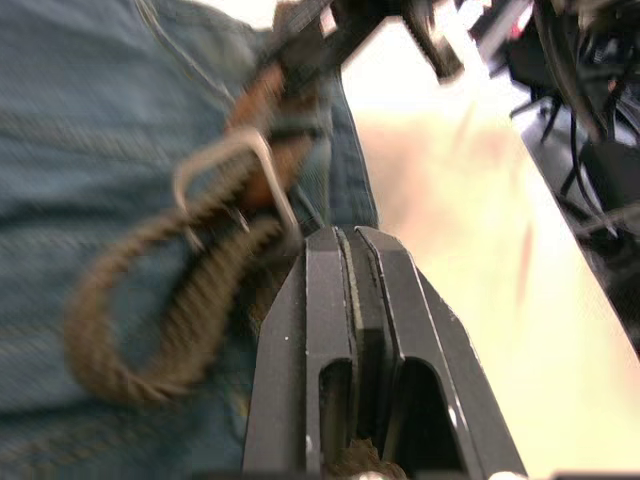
**Question:** Depth of the point at (447, 232) from the viewer?
a) 39.6 cm b) 14.7 cm c) 8.9 cm d) 24.1 cm
**Answer:** d

**Question:** closest to cam between the point at (59, 202) and the point at (21, 19)?
a) the point at (59, 202) b) the point at (21, 19)
**Answer:** a

**Question:** Work out how far the point at (306, 299) is from the camera's viewpoint.
a) 6.5 cm b) 1.7 cm c) 3.3 cm
**Answer:** a

**Question:** Checking: how far is the point at (26, 291) from my camera right now?
a) 26.1 cm b) 13.3 cm
**Answer:** b

